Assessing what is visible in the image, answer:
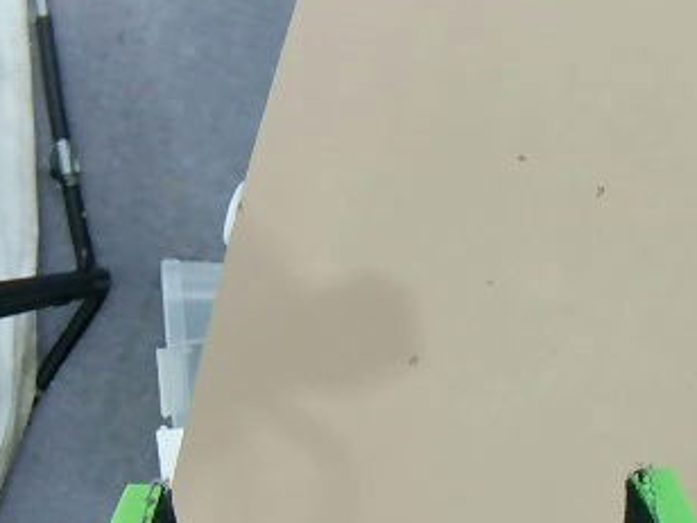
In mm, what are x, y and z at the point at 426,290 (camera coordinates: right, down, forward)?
(28, 11, 298)

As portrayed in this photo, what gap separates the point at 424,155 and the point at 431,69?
3.2cm

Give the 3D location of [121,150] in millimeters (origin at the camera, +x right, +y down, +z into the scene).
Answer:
(-330, -159, 1151)

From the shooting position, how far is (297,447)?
299 millimetres

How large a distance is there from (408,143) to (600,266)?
86 millimetres

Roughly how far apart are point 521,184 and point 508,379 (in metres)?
0.073

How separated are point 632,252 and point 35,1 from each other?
3.519 feet

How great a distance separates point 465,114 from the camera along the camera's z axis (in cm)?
29.5

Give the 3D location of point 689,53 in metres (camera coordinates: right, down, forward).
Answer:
(0.132, -0.083, 0.295)

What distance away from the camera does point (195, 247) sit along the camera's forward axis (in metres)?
1.162

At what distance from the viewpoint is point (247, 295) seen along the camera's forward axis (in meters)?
0.296

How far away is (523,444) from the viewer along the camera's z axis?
0.989 feet

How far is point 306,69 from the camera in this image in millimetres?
293

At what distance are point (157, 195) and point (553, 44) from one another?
93.0 centimetres

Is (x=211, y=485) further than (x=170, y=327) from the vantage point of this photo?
No

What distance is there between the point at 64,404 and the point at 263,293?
38.55 inches

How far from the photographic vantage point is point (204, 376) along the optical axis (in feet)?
0.974

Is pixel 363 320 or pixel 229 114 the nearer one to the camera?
pixel 363 320

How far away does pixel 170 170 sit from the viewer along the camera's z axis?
45.46 inches

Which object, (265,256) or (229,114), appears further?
(229,114)

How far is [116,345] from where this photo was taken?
116.7 centimetres
